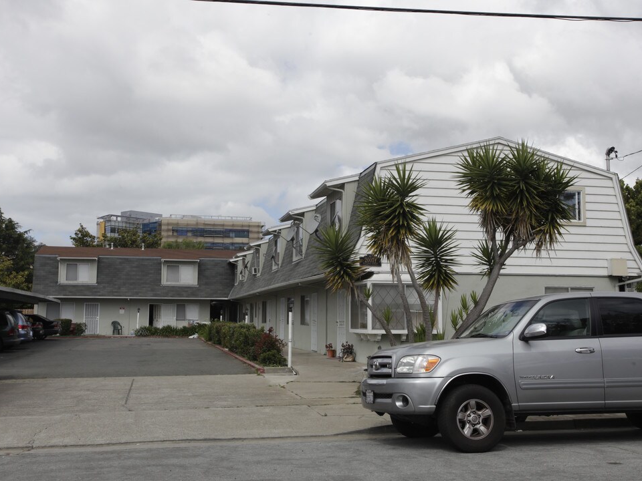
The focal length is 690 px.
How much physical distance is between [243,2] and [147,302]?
35.4 m

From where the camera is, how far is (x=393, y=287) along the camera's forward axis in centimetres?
1823

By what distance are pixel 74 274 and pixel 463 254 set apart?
1219 inches

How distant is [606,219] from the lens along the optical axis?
64.7ft

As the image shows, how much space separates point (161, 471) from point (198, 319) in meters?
37.8

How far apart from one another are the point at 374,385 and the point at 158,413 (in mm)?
4265

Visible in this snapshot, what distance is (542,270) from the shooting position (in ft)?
63.1

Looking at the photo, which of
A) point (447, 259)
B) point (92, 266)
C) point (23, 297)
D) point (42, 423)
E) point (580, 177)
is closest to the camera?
point (42, 423)

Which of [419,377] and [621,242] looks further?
[621,242]

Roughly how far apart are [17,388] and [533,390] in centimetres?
1118

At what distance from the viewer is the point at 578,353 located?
8315 mm

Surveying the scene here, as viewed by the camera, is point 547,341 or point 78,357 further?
point 78,357

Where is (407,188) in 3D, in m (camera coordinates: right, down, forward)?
(1.56, -0.95, 12.39)

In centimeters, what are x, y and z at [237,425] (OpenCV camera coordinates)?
(-123, 271, 1009)

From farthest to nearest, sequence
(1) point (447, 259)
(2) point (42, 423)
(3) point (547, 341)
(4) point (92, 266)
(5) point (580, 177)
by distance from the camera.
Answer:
(4) point (92, 266)
(5) point (580, 177)
(1) point (447, 259)
(2) point (42, 423)
(3) point (547, 341)

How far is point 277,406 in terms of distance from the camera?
38.9ft

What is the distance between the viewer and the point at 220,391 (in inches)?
545

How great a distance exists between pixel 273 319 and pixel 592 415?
2220 centimetres

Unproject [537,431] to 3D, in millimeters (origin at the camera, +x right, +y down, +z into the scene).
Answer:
(3062, 2712, 9729)

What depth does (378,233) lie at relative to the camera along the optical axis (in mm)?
12730

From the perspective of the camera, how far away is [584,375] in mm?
8267

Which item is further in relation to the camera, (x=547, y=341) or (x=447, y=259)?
(x=447, y=259)

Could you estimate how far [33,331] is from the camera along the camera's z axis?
3268 cm
